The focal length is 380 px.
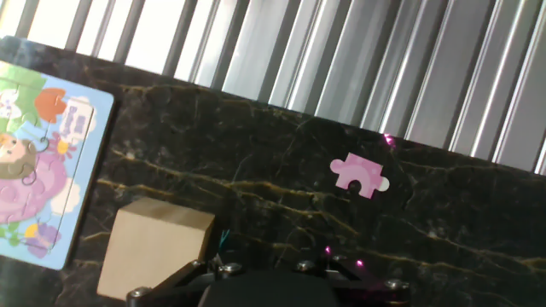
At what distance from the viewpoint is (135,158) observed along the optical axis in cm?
31.6

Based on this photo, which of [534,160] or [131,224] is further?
[534,160]

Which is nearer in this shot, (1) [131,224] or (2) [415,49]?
(1) [131,224]

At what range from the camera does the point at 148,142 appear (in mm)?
317

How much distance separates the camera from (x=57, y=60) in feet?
1.024

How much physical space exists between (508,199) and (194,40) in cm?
29.7

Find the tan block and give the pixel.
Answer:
[158, 247]

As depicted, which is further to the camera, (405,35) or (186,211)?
(405,35)

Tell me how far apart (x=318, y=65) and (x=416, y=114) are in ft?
0.307

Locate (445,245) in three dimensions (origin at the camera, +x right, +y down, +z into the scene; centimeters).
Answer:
(14.4, 8.1, 32.9)

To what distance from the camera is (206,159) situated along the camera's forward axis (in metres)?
0.319

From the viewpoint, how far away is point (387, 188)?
0.326m

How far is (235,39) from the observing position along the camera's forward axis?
32.1 centimetres

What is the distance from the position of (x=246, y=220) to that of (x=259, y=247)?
0.025 metres

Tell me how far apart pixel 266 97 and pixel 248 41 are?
0.161 ft

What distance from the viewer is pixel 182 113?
0.318m

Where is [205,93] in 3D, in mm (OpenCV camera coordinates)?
(-58, -47, 318)

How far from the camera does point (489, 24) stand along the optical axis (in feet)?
1.085
